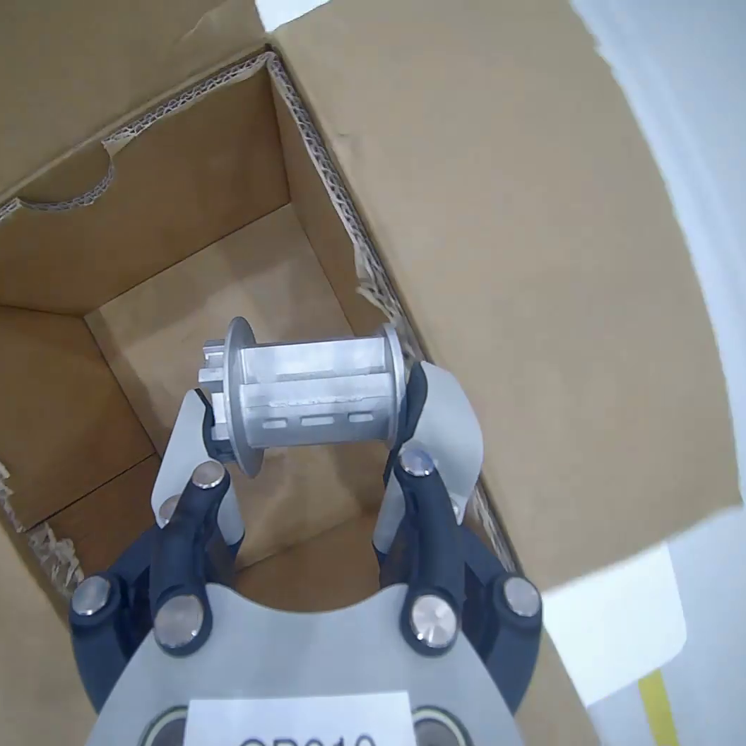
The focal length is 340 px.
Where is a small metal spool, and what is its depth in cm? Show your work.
Pixel: (311, 404)
Opposite edges: (212, 406), (404, 358)
Span in the image = sqrt((404 - 212)**2 + (406 - 358)**2) = 198 px
Actual span ~ 6.2 cm
Distance from the camera = focal length * actual span / span in the image = 340 * 6.2 / 198 = 10.6 cm
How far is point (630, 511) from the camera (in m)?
0.162
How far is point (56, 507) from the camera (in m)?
0.198
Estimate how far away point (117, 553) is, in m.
0.223
